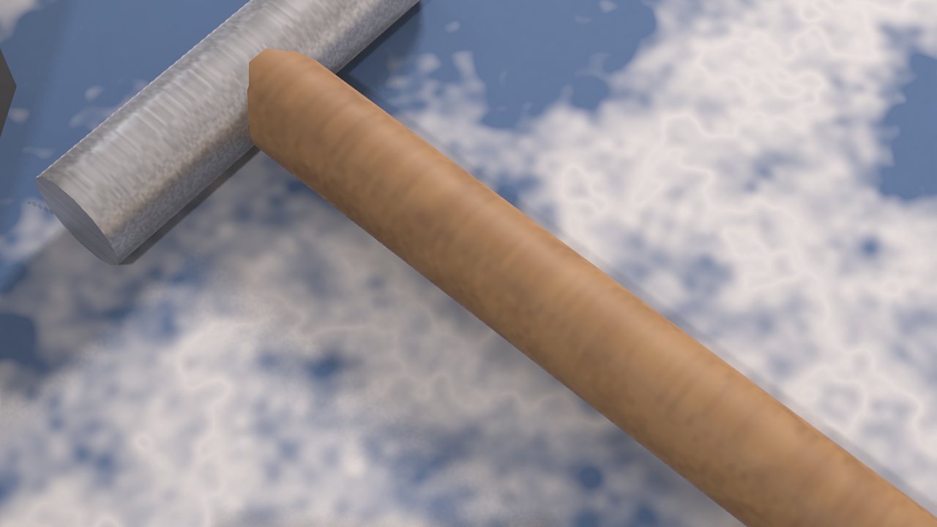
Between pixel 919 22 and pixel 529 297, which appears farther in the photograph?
pixel 919 22

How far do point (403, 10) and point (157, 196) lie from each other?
0.08 meters

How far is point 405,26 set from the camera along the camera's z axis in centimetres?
39.4

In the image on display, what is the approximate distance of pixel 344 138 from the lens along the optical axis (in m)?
0.35

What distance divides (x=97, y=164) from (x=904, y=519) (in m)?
0.19

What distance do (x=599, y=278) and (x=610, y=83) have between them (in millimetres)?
73

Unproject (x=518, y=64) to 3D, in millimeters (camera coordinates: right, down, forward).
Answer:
(13, -51, 388)

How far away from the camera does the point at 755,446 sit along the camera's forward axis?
309 millimetres

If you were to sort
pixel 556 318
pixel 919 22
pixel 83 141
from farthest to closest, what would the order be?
1. pixel 919 22
2. pixel 83 141
3. pixel 556 318

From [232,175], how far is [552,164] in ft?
0.26

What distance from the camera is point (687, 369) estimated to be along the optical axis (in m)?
0.32

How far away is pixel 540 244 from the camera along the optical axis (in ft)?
1.09

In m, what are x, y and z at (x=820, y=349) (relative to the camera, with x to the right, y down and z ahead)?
(0.080, 0.020, 0.348)

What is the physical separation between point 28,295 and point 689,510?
159mm

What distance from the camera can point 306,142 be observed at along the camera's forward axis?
349 mm

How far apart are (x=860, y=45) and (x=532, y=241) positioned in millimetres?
115

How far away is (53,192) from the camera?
345 mm

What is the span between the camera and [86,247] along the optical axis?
36.0 centimetres

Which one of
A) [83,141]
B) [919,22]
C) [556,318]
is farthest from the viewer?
[919,22]

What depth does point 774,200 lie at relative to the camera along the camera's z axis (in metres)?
0.37

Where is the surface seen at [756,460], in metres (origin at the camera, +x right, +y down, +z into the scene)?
(0.058, 0.040, 0.308)

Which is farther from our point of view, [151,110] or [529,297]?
[151,110]

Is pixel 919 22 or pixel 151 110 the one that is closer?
pixel 151 110
